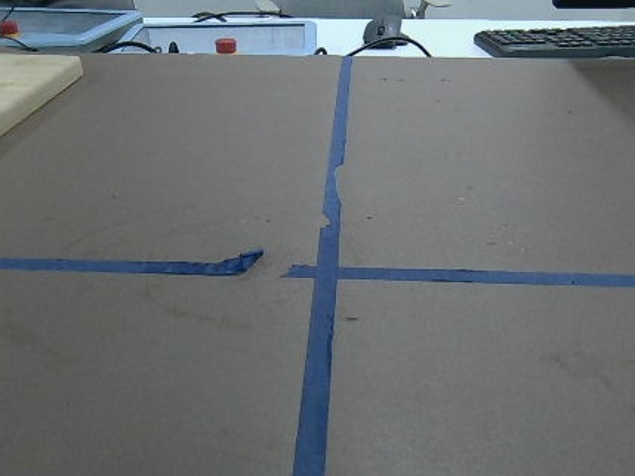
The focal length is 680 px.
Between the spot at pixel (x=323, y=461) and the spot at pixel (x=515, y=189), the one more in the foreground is the spot at pixel (x=323, y=461).
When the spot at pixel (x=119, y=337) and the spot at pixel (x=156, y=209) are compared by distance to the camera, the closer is the spot at pixel (x=119, y=337).
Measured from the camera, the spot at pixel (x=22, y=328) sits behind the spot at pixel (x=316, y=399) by 38 mm.
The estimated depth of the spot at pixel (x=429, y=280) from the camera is 321 mm.
